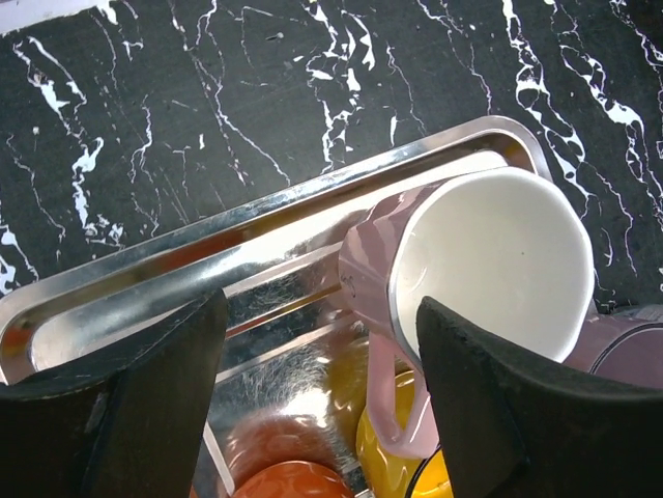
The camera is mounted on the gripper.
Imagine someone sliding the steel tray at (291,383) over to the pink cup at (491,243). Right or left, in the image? Right.
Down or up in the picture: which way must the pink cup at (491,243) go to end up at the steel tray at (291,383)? Down.
